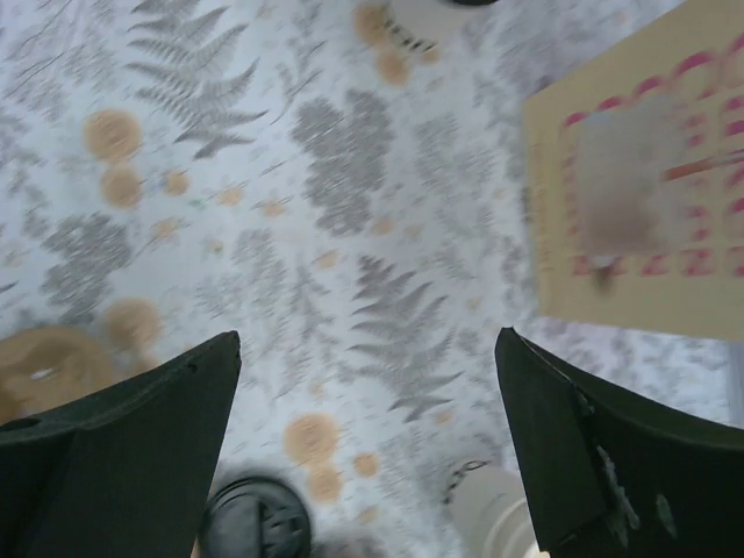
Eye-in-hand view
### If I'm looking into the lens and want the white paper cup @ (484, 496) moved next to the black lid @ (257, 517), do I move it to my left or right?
right

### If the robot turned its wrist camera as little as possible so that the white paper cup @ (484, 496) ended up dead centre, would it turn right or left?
right

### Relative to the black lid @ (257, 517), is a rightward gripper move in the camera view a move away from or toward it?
away from

